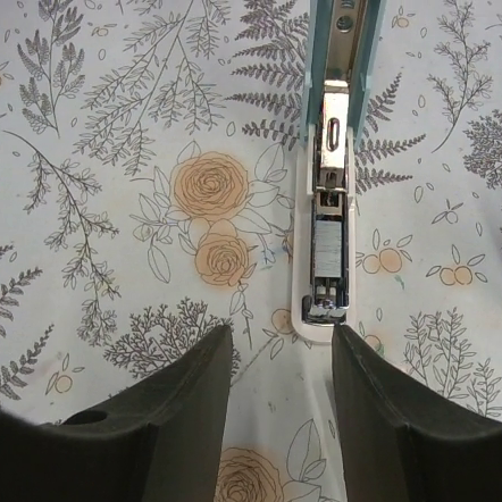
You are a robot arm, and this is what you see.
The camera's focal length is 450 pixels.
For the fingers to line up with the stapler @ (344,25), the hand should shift 24 millimetres right.
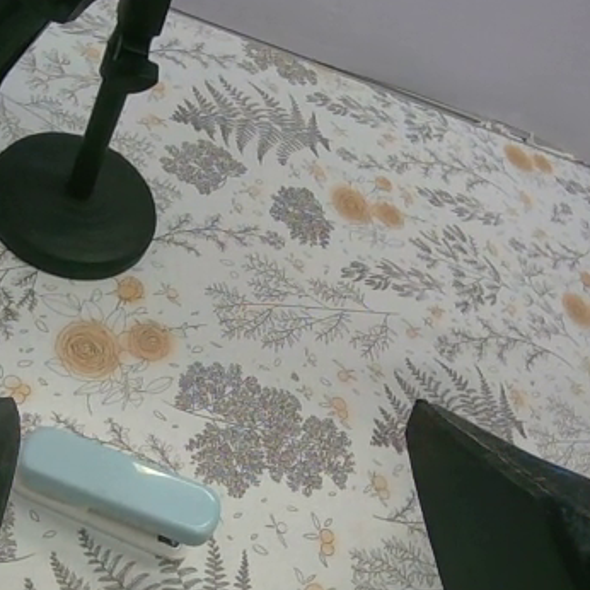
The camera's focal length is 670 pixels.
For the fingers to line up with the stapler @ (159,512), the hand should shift 29 millimetres left.
